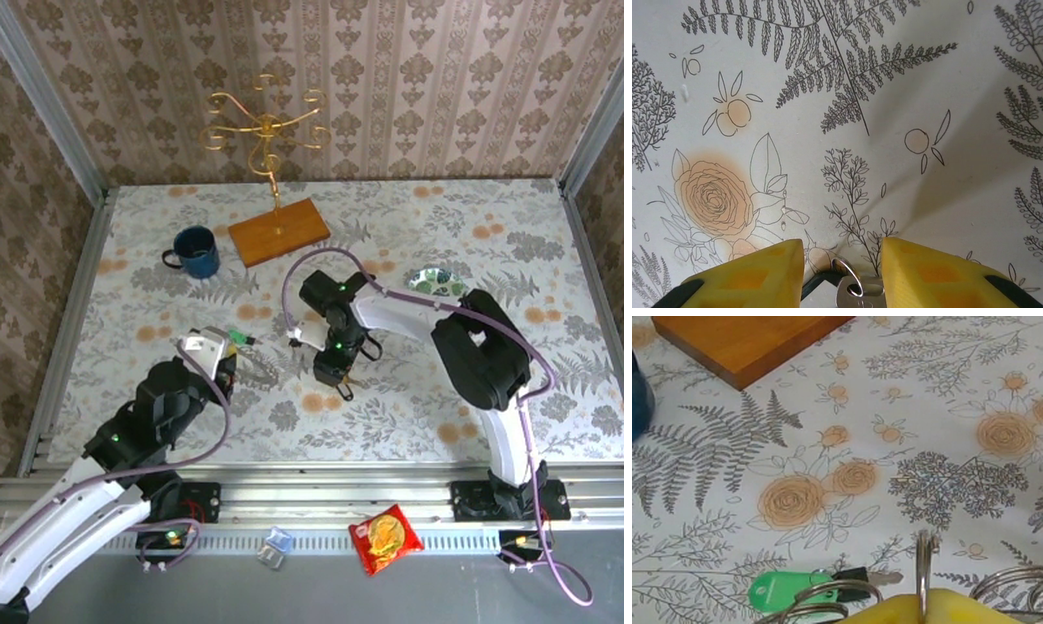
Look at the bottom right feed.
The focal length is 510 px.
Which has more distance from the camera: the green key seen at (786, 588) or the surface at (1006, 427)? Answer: surface at (1006, 427)
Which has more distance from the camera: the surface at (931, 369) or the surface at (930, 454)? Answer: surface at (931, 369)
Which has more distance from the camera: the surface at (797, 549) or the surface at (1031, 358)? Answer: surface at (1031, 358)
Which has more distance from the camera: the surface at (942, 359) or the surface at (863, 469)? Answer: surface at (942, 359)
